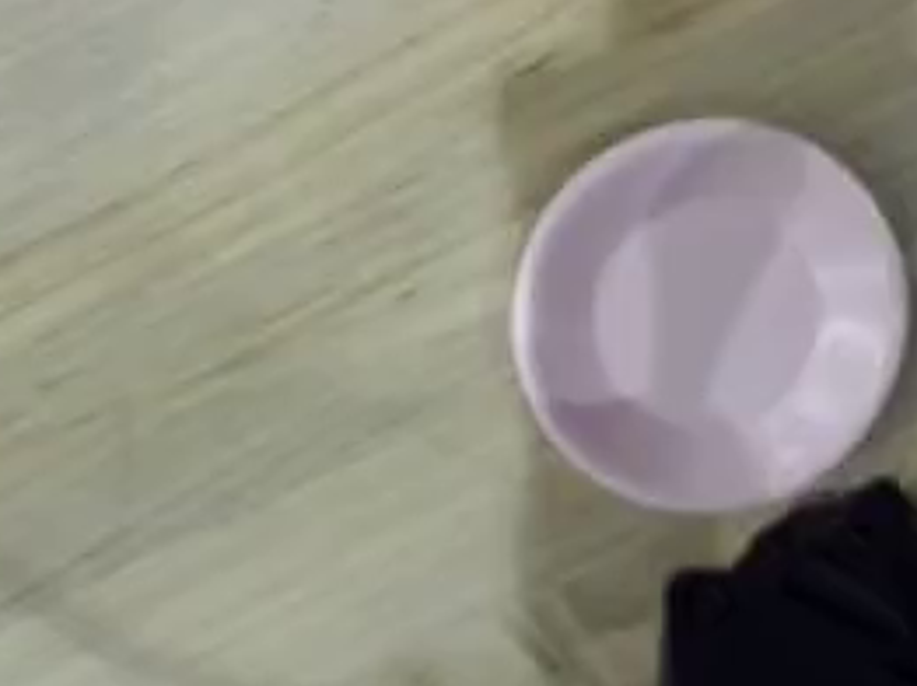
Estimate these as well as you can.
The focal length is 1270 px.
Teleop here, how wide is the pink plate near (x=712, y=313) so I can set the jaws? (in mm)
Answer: 80 mm
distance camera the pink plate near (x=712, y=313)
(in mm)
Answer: 259 mm
